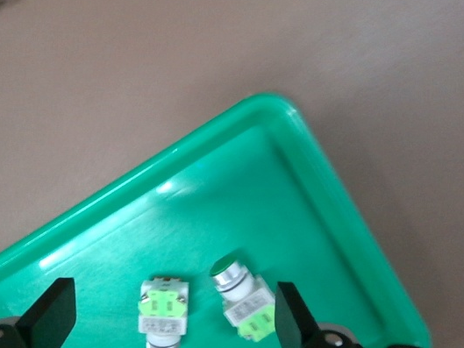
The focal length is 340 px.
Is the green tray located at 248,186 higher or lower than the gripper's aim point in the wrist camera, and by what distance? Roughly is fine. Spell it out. Up by forty-one millimetres
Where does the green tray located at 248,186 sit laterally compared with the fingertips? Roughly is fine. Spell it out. Right by fifty-two millimetres
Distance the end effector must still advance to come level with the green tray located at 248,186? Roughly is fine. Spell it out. One hundred twenty-two millimetres
